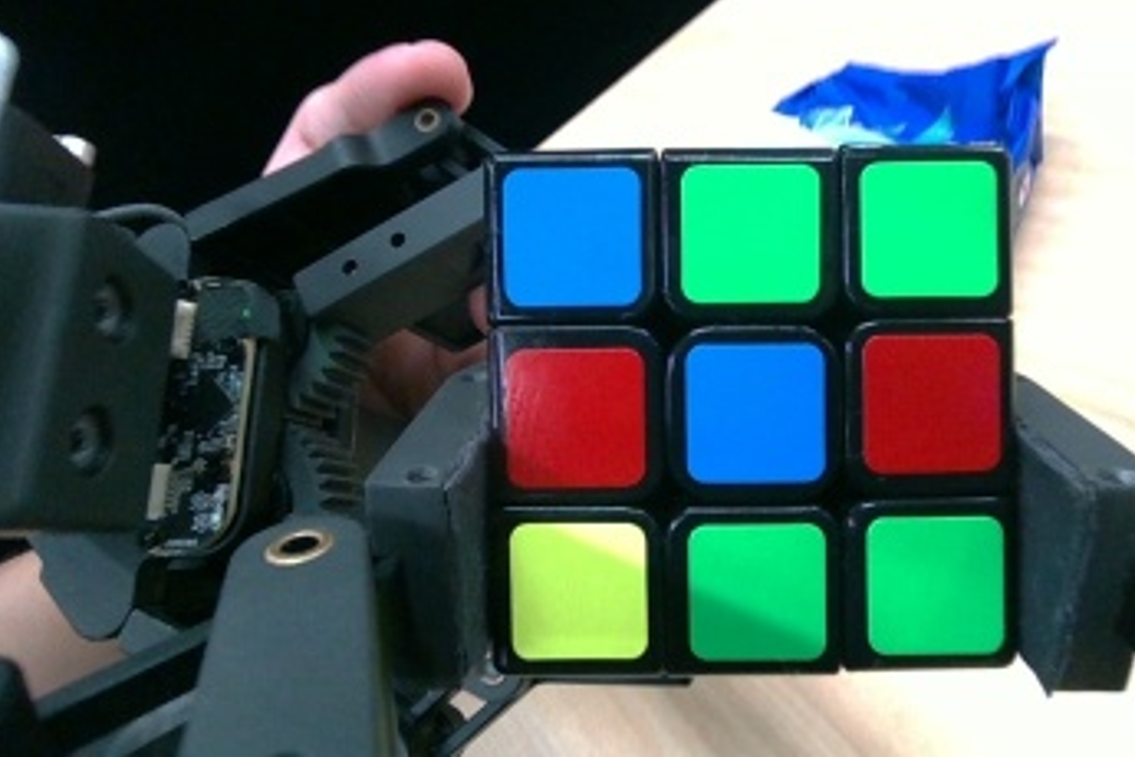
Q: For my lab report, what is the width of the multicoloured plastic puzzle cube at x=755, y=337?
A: about 58 mm
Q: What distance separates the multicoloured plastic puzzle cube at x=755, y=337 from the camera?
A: about 79 mm
